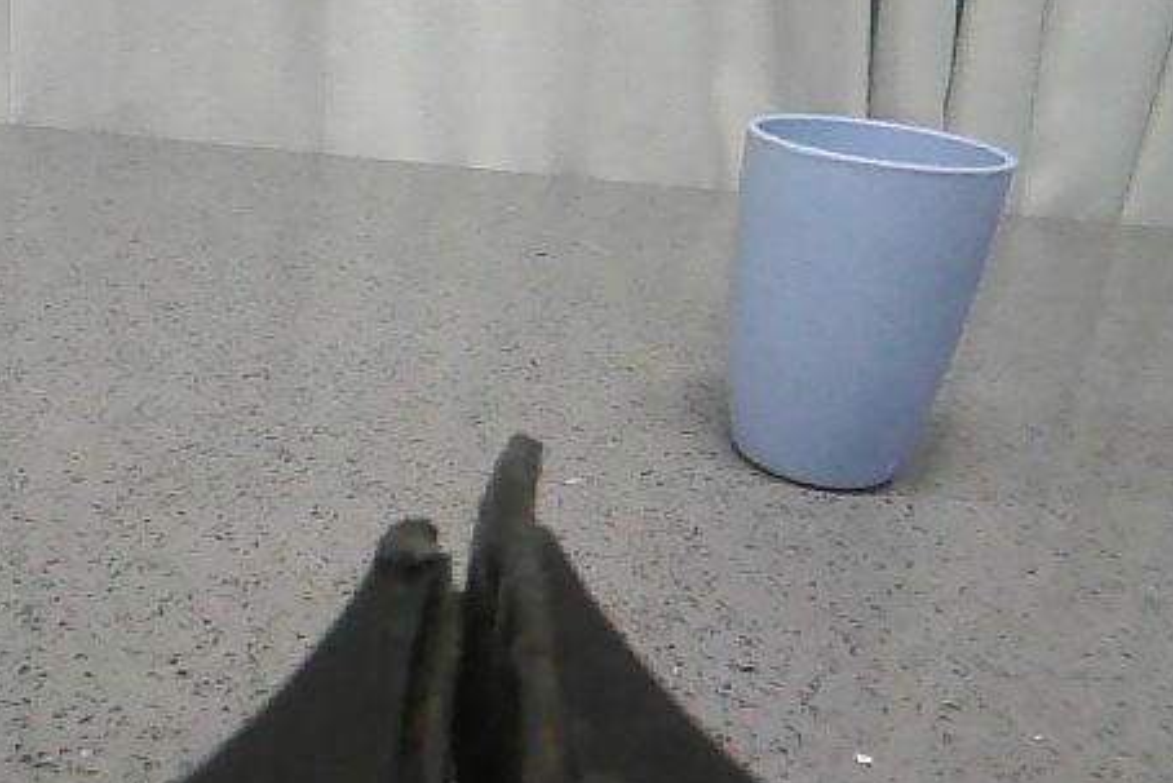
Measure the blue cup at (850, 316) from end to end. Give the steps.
True size ≈ 12.1 cm
Edges: (820, 484), (885, 122)
Size in the image = √((885 - 820)² + (484 - 122)²) = 368 px
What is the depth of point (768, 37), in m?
0.773
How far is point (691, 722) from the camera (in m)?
0.084
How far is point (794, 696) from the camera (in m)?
0.290
